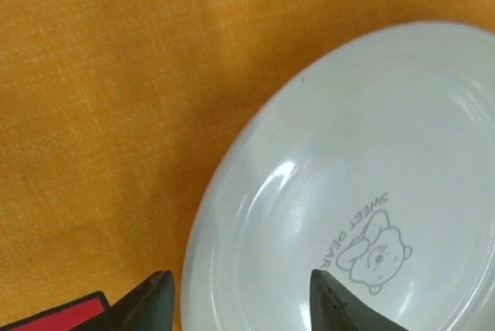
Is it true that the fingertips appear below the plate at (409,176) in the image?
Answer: yes
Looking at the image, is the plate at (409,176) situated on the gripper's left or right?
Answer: right
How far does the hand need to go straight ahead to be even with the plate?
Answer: about 7.2 centimeters
